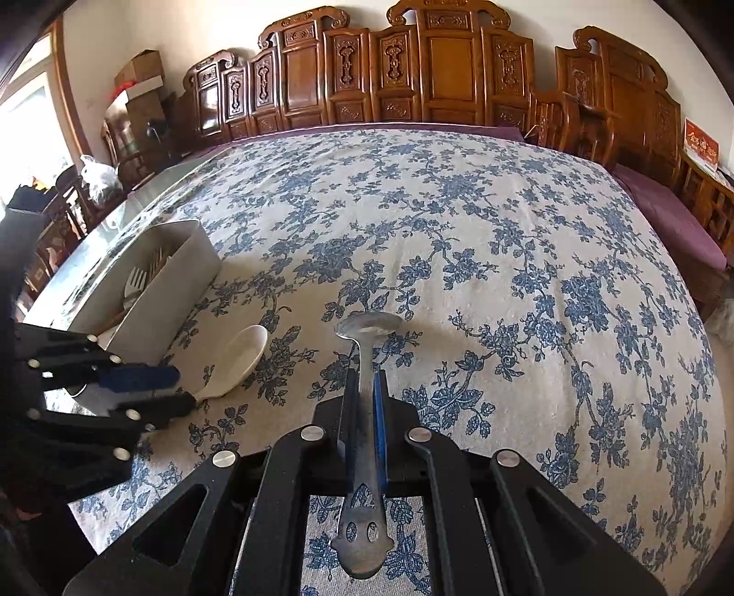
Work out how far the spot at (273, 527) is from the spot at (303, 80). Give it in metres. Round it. ~1.55 m
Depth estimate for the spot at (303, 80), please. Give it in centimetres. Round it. ~102 cm
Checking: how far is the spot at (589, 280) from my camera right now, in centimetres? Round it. ~20 cm
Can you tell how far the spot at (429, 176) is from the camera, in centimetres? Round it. ~35 cm
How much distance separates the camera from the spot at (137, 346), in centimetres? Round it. ~17 cm
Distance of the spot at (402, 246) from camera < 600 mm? yes
